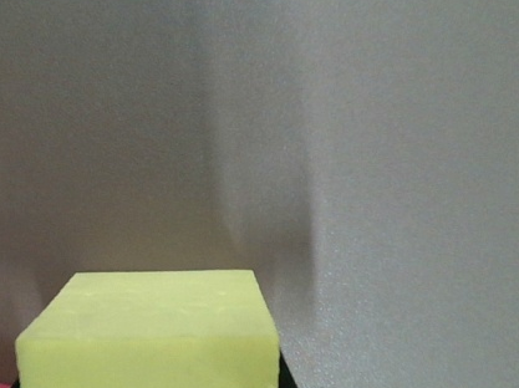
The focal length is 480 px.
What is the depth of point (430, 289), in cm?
17.0
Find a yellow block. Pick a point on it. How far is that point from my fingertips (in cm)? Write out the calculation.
Where the fingertips would meet: pixel (160, 360), depth ~ 16.4 cm
Yellow block: pixel (148, 368), depth ~ 11.5 cm
Ahead = object depth - fingertip depth = 11.5 - 16.4 = -4.9 cm
Right of the fingertips ~ 0.0 cm
Down from the fingertips ~ -1.6 cm
Straight-line distance = sqrt(ahead**2 + right**2 + down**2) = sqrt((-4.9)**2 + 0.0**2 + (-1.6)**2) = 5.2 cm
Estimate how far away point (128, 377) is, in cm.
11.5
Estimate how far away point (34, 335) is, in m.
0.116
